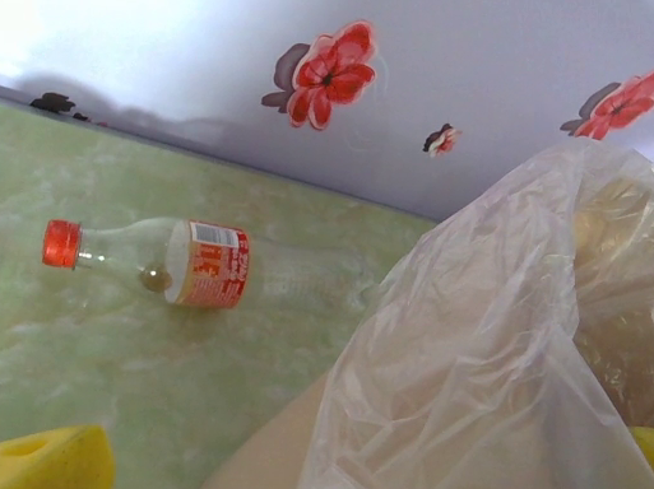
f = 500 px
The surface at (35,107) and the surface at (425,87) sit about 34.5 cm from each other.
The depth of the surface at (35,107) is 43.1 cm.
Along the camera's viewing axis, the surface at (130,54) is 41.4 cm out.
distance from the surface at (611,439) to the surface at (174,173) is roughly 43.4 cm
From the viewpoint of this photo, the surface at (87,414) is 31.0 cm away.
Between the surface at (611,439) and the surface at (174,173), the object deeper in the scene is the surface at (174,173).
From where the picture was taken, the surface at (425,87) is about 48.6 cm away.
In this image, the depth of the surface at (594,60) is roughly 48.8 cm.
